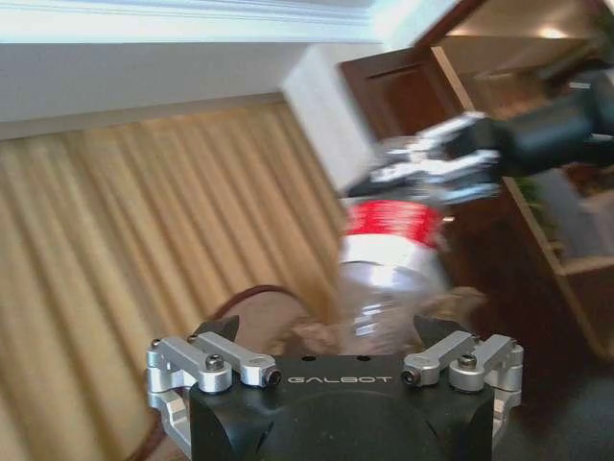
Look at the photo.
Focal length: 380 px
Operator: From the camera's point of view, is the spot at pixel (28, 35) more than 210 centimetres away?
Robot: no
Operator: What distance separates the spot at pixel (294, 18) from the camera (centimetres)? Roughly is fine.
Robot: approximately 231 centimetres
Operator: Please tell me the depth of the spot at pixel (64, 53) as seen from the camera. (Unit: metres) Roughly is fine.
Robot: approximately 1.53 metres
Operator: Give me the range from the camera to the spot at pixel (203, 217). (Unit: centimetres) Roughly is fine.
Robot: approximately 247 centimetres
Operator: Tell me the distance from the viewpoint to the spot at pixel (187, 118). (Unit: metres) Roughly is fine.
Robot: approximately 2.65 metres
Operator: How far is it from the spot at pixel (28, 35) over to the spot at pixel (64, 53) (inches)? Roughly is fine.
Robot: approximately 5 inches
